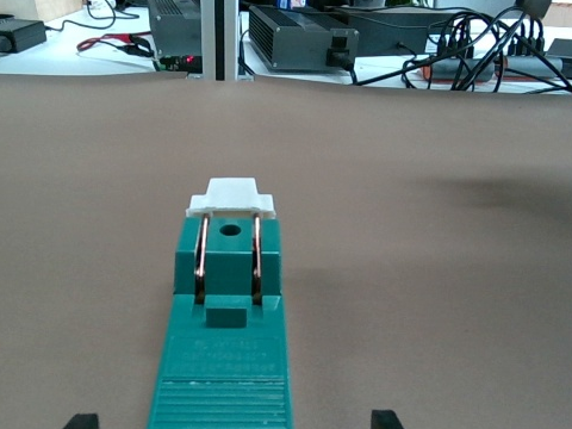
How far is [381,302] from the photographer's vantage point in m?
0.224

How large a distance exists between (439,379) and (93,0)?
1.222 meters

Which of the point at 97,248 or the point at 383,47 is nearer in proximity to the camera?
the point at 97,248

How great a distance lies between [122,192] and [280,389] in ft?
0.690

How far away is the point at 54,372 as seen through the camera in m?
0.172

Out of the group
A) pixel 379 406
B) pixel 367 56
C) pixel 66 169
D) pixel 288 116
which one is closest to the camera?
pixel 379 406

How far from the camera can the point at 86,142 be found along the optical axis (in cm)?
37.5

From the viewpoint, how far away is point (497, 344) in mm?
203

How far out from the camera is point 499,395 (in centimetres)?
17.9

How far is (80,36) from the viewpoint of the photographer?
77.4 cm

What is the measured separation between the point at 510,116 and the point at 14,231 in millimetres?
486

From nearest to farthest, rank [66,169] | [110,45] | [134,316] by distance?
[134,316]
[66,169]
[110,45]

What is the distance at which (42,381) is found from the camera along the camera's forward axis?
0.550 feet

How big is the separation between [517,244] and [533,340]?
8.5 centimetres

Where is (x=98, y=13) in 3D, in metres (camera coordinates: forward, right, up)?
(0.976, -0.393, 0.420)

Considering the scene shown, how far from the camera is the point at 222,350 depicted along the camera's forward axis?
15.0cm

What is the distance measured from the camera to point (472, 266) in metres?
0.257

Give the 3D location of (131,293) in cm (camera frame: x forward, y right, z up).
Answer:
(21.7, -7.4, -3.8)

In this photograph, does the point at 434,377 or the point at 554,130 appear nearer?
the point at 434,377

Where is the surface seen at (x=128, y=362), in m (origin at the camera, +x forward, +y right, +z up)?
(0.180, -0.064, -0.060)

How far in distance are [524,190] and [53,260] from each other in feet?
1.055

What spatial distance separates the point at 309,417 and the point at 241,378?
0.039 meters
